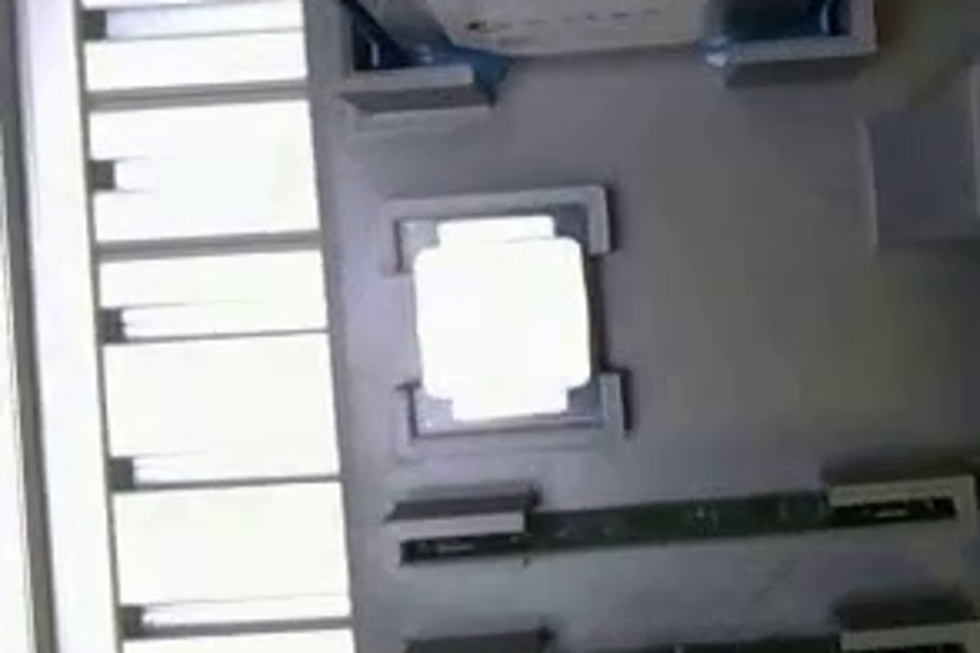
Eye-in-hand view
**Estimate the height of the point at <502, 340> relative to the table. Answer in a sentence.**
Its height is 1 inch.

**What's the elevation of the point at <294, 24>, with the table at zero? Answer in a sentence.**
Its height is 0 inches.

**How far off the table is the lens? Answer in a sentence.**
It's 14 inches up.

